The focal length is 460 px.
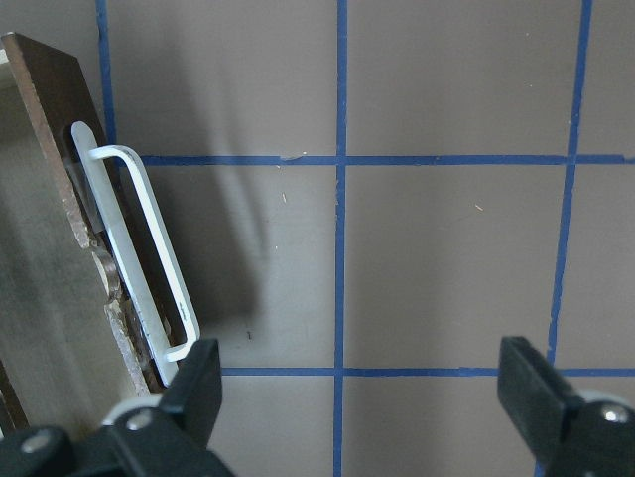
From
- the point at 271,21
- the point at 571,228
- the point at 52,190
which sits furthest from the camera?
the point at 571,228

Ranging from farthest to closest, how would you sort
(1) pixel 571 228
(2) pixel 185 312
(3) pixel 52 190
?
(1) pixel 571 228 > (3) pixel 52 190 > (2) pixel 185 312

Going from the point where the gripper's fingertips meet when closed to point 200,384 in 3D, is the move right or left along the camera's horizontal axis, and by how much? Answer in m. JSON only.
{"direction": "left", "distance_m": 0.044}

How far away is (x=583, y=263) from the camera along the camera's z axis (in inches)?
19.61

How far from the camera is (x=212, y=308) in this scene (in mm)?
512

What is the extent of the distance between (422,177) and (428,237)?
64 mm

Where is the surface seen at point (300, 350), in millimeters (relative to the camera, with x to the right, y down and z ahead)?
(-29, 127, 521)

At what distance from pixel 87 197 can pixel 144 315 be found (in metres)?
0.09

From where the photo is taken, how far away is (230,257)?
0.50 meters

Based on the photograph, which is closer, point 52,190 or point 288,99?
point 52,190

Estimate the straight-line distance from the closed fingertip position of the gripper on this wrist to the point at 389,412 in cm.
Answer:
41.4

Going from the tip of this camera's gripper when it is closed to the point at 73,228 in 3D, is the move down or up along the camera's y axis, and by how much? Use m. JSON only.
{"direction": "up", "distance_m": 0.044}

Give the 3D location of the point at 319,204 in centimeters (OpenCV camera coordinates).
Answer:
(-0.6, -3.4, 48.9)

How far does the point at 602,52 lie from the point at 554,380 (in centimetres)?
45.4

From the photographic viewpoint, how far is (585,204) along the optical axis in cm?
48.5

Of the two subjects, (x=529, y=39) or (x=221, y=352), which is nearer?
(x=529, y=39)

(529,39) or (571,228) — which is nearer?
(529,39)

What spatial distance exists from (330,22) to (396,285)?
0.28 m

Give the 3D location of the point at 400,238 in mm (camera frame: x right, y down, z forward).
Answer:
(79, 1, 495)

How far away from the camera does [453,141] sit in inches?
18.67

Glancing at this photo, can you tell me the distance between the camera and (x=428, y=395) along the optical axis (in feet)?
1.74

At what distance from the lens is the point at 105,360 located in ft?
1.42

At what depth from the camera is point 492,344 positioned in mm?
517

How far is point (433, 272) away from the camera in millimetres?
502

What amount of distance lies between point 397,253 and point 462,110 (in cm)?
16.0

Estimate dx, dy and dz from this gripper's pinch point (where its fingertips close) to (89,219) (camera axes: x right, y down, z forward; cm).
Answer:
(-16.9, -5.1, 15.2)

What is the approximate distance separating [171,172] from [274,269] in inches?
5.83
